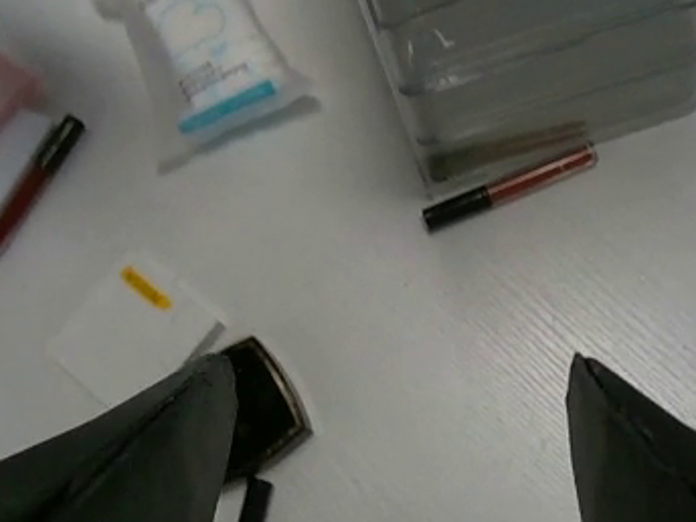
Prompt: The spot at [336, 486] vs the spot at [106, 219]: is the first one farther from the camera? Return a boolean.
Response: False

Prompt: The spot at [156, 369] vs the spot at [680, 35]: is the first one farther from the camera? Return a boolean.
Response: True

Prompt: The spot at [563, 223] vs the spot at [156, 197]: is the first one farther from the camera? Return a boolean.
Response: False

